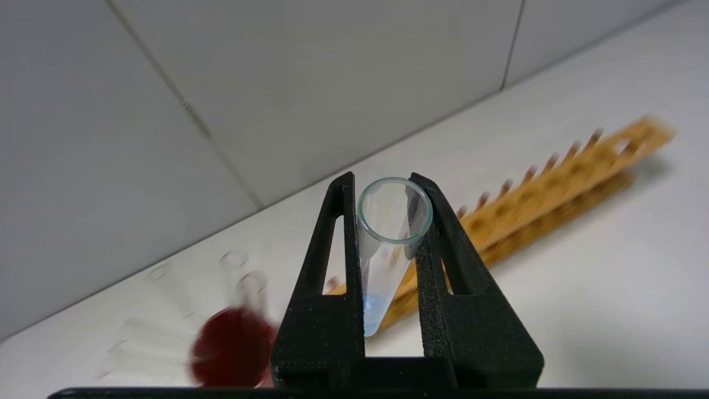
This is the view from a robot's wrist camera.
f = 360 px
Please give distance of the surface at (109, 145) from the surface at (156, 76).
Approximately 86 mm.

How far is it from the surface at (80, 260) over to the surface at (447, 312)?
It's about 493 mm.

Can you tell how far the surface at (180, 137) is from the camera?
Maybe 358 mm.

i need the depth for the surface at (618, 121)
About 483 mm.

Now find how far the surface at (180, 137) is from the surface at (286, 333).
Approximately 338 mm.

